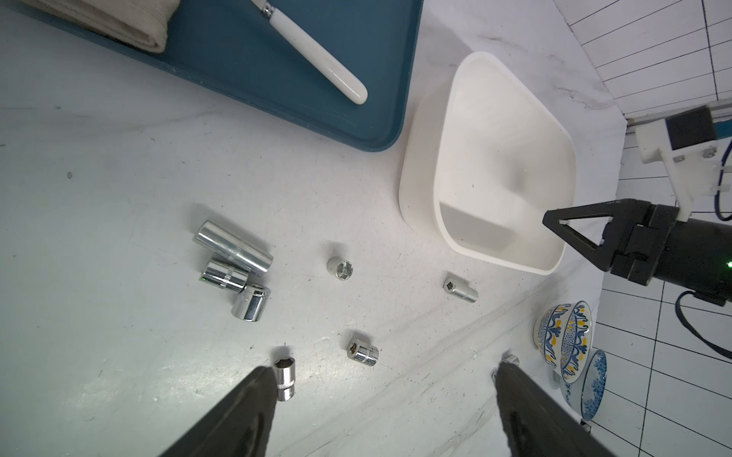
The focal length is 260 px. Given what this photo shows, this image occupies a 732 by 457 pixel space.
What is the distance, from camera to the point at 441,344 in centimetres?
31.4

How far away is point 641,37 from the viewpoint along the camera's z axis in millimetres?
444

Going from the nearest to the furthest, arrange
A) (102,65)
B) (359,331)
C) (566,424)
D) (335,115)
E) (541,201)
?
(566,424) < (102,65) < (335,115) < (359,331) < (541,201)

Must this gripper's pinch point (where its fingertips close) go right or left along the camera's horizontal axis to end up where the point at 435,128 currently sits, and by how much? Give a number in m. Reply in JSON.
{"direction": "right", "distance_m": 0.048}

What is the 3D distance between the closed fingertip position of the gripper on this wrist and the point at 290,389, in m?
0.139

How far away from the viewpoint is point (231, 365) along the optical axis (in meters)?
0.185

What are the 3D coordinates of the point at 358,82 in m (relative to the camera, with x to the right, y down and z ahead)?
(-0.013, -0.110, 0.207)

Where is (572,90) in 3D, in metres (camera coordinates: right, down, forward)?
(0.351, -0.230, 0.459)

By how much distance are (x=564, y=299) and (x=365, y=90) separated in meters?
0.549

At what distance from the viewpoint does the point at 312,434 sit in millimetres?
227

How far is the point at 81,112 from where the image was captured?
13.5cm

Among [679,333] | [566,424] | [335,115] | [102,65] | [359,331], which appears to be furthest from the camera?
[679,333]

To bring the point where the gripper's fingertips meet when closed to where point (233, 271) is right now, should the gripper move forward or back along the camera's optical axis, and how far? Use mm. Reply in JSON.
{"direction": "forward", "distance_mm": 76}

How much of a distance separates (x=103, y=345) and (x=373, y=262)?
0.187 m

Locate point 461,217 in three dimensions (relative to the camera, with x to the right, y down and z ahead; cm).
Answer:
(10.4, -1.2, 30.9)

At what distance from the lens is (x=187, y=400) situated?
172mm

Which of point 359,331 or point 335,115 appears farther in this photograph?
point 359,331

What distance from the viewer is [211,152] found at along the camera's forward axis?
16.8 cm

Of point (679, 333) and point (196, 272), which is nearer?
point (196, 272)

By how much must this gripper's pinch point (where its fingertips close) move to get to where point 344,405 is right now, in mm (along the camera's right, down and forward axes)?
(-30, 107, 148)

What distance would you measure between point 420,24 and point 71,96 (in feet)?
0.877

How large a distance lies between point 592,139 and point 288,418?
685 mm

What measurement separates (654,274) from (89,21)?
396 millimetres

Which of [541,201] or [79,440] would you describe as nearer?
[79,440]

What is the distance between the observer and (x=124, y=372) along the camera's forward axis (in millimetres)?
152

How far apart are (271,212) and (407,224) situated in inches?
5.24

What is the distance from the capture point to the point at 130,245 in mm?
150
